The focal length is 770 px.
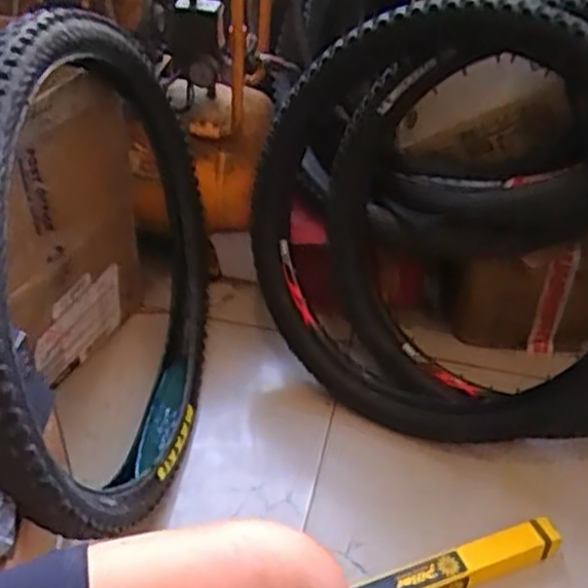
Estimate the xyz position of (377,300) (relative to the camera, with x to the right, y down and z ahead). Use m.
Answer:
(0.151, 0.013, 1.393)

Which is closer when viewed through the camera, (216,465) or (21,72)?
(21,72)

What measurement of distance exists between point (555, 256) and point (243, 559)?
0.92 m

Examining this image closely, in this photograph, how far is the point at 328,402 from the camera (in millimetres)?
1291

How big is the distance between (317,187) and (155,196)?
287 mm

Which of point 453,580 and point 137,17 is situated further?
point 137,17

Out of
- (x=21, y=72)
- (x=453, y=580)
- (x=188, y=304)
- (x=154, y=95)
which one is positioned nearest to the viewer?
(x=21, y=72)

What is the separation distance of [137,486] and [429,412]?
18.87 inches

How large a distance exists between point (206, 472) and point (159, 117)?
0.57 m

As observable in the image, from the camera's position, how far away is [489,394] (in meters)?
1.24

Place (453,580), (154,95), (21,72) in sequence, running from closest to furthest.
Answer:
(21,72) < (453,580) < (154,95)

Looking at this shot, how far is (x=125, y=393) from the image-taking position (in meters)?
1.39

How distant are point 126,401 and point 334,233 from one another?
0.48 metres

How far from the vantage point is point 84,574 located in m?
0.47

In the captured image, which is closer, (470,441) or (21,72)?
(21,72)

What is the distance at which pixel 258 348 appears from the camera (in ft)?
4.70

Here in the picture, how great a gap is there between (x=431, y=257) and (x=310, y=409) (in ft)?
1.11

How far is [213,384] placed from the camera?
1.40 meters

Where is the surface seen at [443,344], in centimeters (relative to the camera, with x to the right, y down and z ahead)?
(28.7, 9.9, 147.7)

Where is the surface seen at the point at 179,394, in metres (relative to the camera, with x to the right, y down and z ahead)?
(-0.194, 0.170, 1.279)

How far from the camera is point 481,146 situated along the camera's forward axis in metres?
1.24

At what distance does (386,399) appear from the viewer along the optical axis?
124.6 centimetres

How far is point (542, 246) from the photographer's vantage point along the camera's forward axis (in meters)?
1.25
